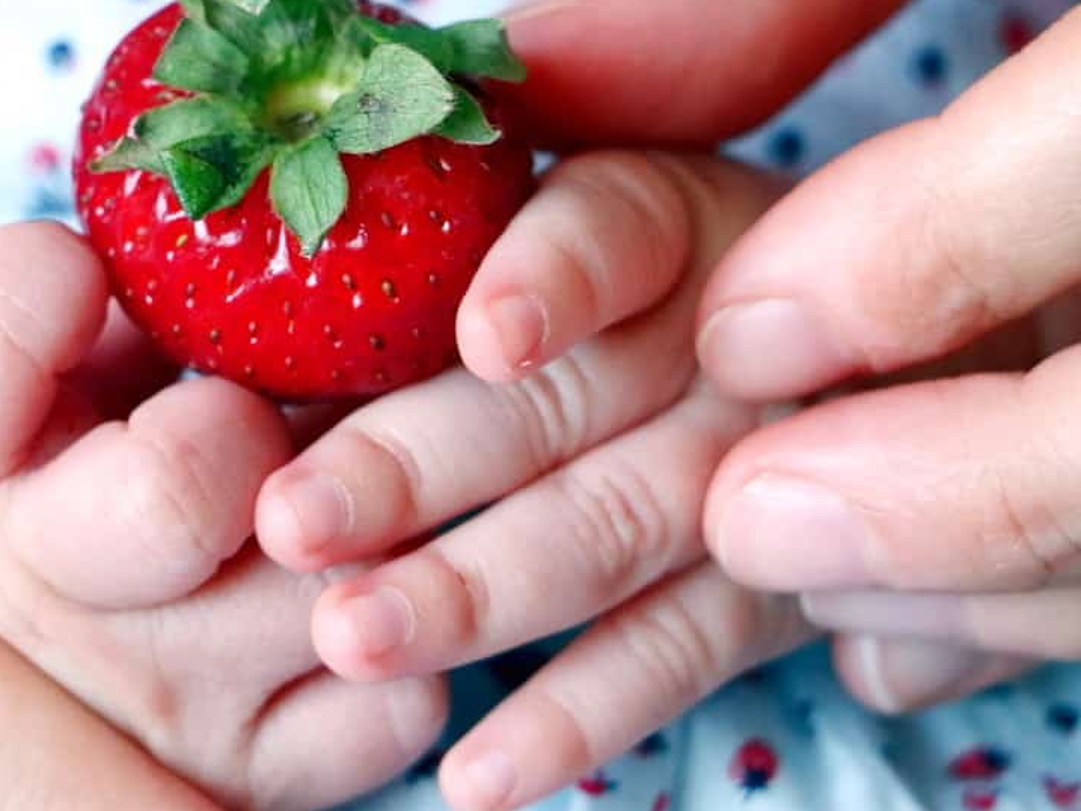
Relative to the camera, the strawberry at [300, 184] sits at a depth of 7.4 in.
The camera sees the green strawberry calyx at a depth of 7.8 in.
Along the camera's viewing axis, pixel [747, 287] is 8.3 in out.
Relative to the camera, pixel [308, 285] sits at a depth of 7.5 in.
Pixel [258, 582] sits 8.3 in from the camera.
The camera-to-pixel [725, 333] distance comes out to 8.3 in.
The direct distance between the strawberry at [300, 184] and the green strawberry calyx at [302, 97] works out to 0.5 in.
